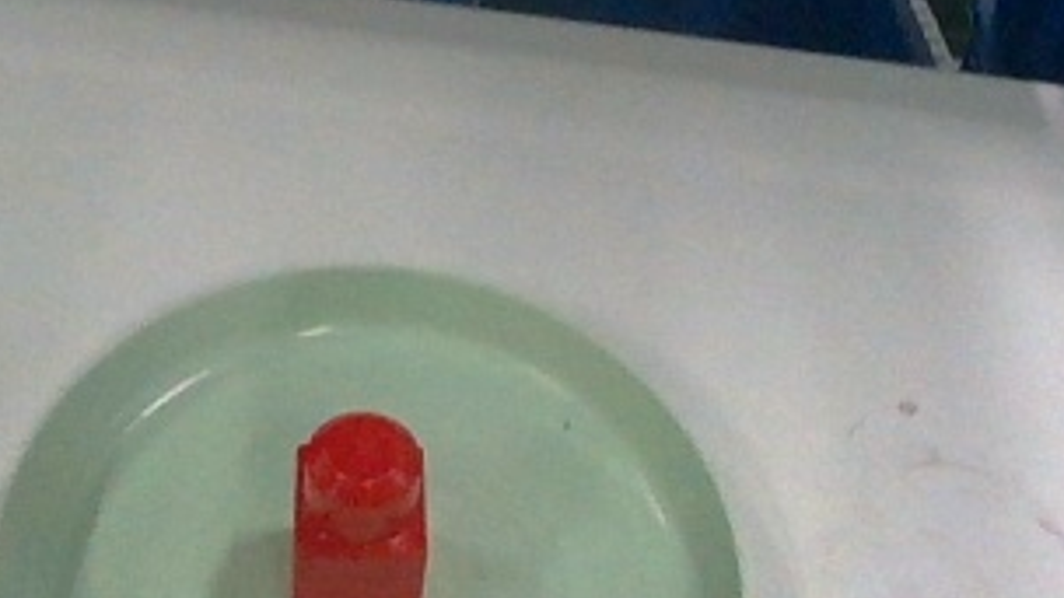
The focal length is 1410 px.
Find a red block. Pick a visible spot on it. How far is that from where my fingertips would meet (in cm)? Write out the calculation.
Where the fingertips would meet: pixel (518, 495), depth ≈ 10.1 cm
Red block: pixel (362, 501), depth ≈ 31.1 cm
Ahead = object depth − fingertip depth = 31.1 − 10.1 = 21.0 cm
Right of the fingertips ≈ -1.6 cm
Down from the fingertips ≈ 4.9 cm
Total distance = √(ahead² + right² + down²) = √(21.0² + (-1.6)² + 4.9²) = 21.6 cm
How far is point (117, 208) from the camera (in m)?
0.45
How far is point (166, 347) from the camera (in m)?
0.39
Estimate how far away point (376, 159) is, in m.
0.48
